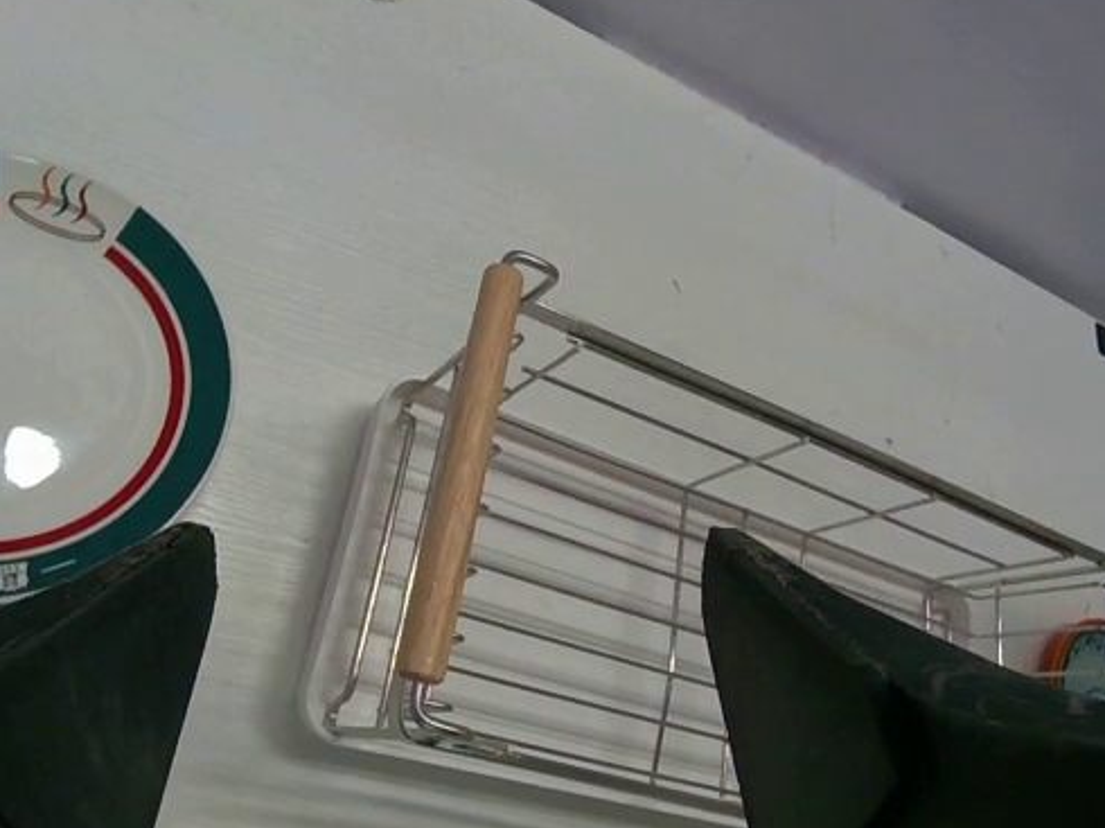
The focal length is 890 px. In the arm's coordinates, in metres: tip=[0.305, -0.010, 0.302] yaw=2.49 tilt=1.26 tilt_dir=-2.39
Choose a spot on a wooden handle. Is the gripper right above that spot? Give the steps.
Wooden handle: pixel (445, 549)
Where the gripper would land: (174, 674)
Offset right in the image ≈ 0.049 m
Offset up in the image ≈ 0.026 m
Image right, in the arm's axes = (cos(yaw), sin(yaw)) = (cos(2.49), sin(2.49)) = (-0.795, 0.606)
Image up, in the arm's axes = (-sin(yaw), cos(yaw)) = (-0.606, -0.795)
Move = offset right × image right + offset up × image up = 0.049 × (-0.795, 0.606) + 0.026 × (-0.606, -0.795) = (-0.055, 0.009) m
Target = tip + move = (0.305, -0.010) + (-0.055, 0.009) = (0.250, -0.001) m
Distance to move = √((-0.055)² + 0.009²) = 0.056 m
Lined up (within 0.02 m)? 0.056 ≥ 0.02, so no
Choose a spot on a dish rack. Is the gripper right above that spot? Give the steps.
Dish rack: pixel (510, 628)
Where the gripper would land: (174, 674)
Offset right in the image ≈ 0.148 m
Offset up in the image ≈ 0.026 m
Image right, in the arm's axes = (cos(yaw), sin(yaw)) = (cos(2.49), sin(2.49)) = (-0.795, 0.606)
Image up, in the arm's axes = (-sin(yaw), cos(yaw)) = (-0.606, -0.795)
Move = offset right × image right + offset up × image up = 0.148 × (-0.795, 0.606) + 0.026 × (-0.606, -0.795) = (-0.133, 0.069) m
Target = tip + move = (0.305, -0.010) + (-0.133, 0.069) = (0.172, 0.059) m
Distance to move = √((-0.133)² + 0.069²) = 0.150 m
Lined up (within 0.02 m)? 0.150 ≥ 0.02, so no
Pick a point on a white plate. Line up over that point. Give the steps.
White plate: pixel (10, 380)
Where the gripper would land: (174, 674)
Offset right in the image ≈ -0.086 m
Offset up in the image ≈ 0.119 m
Image right, in the arm's axes = (cos(yaw), sin(yaw)) = (cos(2.49), sin(2.49)) = (-0.795, 0.606)
Image up, in the arm's axes = (-sin(yaw), cos(yaw)) = (-0.606, -0.795)
Move = offset right × image right + offset up × image up = -0.086 × (-0.795, 0.606) + 0.119 × (-0.606, -0.795) = (-0.004, -0.147) m
Target = tip + move = (0.305, -0.010) + (-0.004, -0.147) = (0.301, -0.157) m
Distance to move = √((-0.004)² + (-0.147)²) = 0.147 m
Lined up already (within 0.02 m)? 0.147 ≥ 0.02, so no
